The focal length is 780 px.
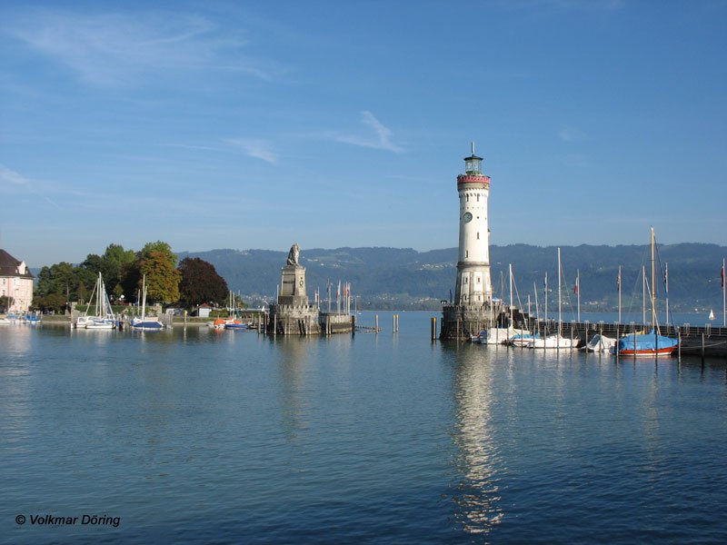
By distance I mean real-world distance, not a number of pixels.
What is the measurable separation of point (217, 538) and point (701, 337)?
210 feet

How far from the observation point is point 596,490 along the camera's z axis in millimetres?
26281

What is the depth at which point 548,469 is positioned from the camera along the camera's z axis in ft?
95.3

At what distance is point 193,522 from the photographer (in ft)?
74.4

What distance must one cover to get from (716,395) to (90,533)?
38.8 meters

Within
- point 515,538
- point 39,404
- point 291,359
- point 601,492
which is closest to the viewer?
point 515,538

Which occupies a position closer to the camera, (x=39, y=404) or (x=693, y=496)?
(x=693, y=496)

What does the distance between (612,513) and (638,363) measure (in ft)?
156

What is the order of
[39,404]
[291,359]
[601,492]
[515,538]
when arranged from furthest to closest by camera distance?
[291,359]
[39,404]
[601,492]
[515,538]

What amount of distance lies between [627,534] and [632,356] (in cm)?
5471

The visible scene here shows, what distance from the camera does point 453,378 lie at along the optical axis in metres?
58.1

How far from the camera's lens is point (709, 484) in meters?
27.1

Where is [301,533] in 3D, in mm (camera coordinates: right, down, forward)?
(-1756, 7368, 21984)

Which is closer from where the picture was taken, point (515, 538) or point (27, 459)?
point (515, 538)

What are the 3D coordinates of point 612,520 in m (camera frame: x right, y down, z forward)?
(7.48, 7.45, 23.36)

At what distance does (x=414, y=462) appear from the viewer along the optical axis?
2991cm

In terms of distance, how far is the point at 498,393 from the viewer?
1943 inches

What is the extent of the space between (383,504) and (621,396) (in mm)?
27570

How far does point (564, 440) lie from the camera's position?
3394cm

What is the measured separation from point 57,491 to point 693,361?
5906cm

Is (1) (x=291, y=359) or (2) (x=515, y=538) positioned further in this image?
(1) (x=291, y=359)

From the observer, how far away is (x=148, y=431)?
116 ft

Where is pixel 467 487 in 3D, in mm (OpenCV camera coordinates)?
(3587, 7410, 26875)
